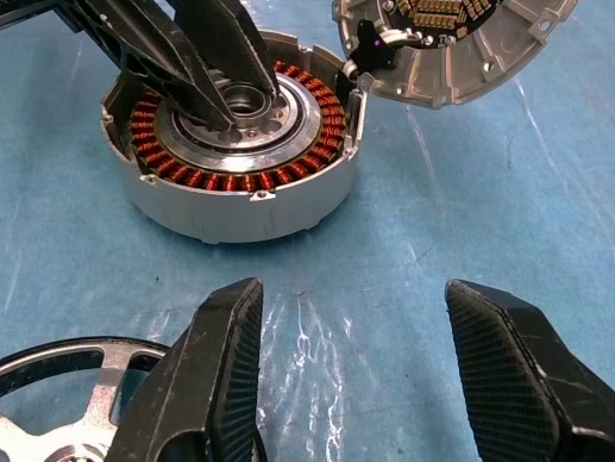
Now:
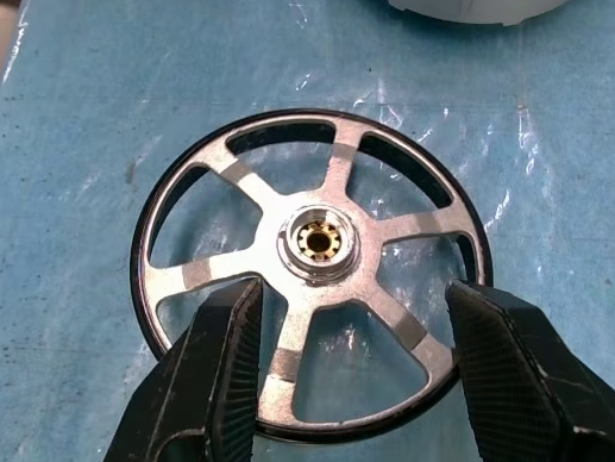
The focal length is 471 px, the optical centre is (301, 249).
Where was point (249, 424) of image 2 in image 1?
on the gripper
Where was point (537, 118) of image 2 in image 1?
[314, 302]
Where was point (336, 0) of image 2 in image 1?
[124, 219]
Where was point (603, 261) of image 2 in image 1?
[393, 430]
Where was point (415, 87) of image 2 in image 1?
[201, 289]
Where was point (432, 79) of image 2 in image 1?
[216, 279]
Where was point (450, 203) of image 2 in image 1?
hidden
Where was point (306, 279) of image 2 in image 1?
out of view
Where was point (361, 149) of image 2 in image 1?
[132, 368]
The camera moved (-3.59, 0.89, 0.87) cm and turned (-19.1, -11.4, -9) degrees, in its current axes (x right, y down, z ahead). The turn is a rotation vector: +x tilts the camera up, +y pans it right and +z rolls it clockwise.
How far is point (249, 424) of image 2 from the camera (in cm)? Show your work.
Match in image 1: it moves with the camera, so can't triangulate
Depth by eye ≈ 8.1 cm
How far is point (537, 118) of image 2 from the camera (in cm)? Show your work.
Match in image 1: (314, 302)
Lens distortion: small
Corrected for the turn = (314, 302) rotated by (19.1, 11.4, 9) degrees = (415, 152)
Disparity in x = 415 - 537 = -122 px
Pixels from centre = 415 - 301 = 114 px
Depth = (focal length × move right - pixels from centre × move ahead) / disparity = (471 × (-3.59) - 114 × 0.87) / (-122) = (-1690.89 - 99.18) / (-122) = -1790.07 / (-122) = 14.7 cm
